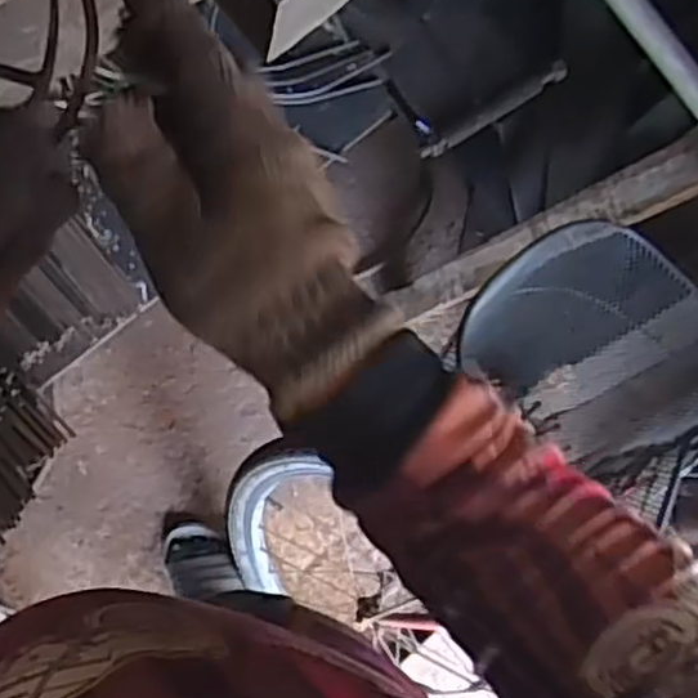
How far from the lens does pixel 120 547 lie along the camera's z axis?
125.6cm

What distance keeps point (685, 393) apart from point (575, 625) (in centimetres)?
63.2

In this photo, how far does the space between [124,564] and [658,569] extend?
1.04 m

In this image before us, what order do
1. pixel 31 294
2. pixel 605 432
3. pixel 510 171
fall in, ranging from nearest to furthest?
1. pixel 31 294
2. pixel 605 432
3. pixel 510 171

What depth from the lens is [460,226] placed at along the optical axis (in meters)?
1.40

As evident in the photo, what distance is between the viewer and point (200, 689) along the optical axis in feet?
0.99

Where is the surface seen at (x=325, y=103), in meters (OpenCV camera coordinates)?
(-0.029, -0.276, 0.990)

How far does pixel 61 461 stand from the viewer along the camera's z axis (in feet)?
4.11

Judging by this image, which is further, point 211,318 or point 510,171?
point 510,171

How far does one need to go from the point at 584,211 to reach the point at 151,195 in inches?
33.68

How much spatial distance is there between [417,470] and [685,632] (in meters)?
0.11

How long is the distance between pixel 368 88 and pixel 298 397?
73.1 cm

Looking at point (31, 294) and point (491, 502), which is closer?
point (491, 502)

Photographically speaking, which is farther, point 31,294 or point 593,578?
point 31,294

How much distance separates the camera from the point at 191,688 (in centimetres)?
30.2

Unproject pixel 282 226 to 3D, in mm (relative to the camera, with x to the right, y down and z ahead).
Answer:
(-25, -46, 323)

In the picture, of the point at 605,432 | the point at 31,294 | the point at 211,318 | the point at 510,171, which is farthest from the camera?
the point at 510,171

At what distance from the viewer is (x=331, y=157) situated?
0.98m

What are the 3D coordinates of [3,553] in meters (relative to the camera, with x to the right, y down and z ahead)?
(-0.494, 0.291, 1.199)

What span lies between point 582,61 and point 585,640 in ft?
3.18

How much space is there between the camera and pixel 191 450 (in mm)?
1280

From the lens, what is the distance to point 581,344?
3.724 feet

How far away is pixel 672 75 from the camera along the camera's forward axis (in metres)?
0.78
